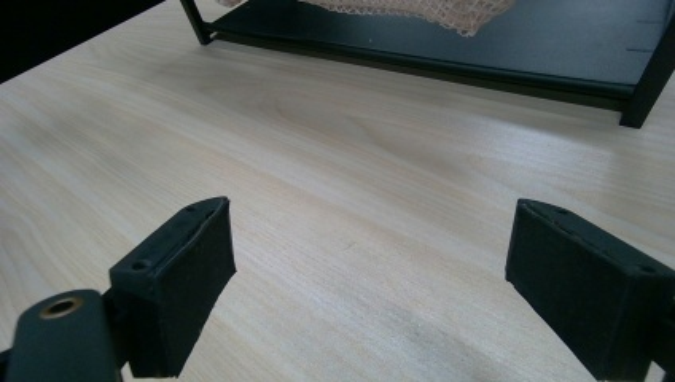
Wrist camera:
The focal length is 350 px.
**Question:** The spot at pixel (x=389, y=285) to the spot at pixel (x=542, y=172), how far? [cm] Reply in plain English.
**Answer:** The spot at pixel (x=542, y=172) lies at a distance from the spot at pixel (x=389, y=285) of about 10.5 cm.

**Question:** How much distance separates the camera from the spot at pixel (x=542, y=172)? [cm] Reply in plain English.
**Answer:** The spot at pixel (x=542, y=172) has a depth from the camera of 18.5 cm.

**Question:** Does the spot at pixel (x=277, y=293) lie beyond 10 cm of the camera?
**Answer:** Yes.

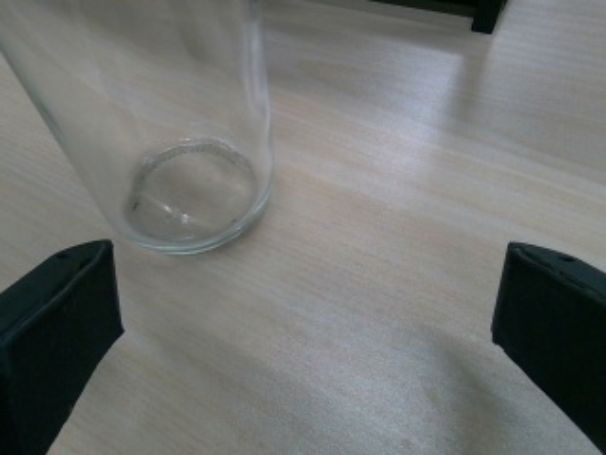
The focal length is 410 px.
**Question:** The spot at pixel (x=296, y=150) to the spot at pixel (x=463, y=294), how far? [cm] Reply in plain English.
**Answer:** The spot at pixel (x=463, y=294) lies at a distance from the spot at pixel (x=296, y=150) of about 8.1 cm.

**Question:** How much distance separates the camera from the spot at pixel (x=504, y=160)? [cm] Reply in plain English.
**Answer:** The spot at pixel (x=504, y=160) has a depth from the camera of 16.1 cm.

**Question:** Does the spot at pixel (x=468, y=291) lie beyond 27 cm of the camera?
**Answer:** No.

